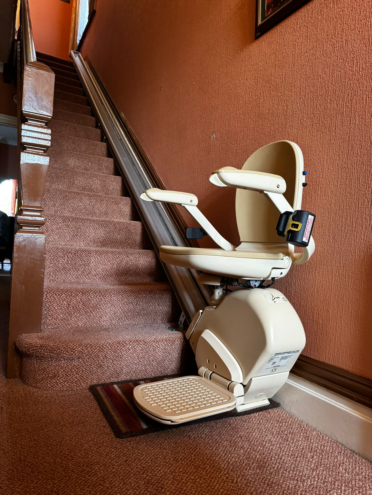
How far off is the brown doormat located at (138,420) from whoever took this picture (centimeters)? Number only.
162

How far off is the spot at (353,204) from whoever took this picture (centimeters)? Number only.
162

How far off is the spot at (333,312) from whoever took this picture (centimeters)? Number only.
167

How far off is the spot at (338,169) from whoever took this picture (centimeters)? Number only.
168

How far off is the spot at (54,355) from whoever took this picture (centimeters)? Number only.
181

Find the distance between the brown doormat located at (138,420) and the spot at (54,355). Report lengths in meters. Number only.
0.42

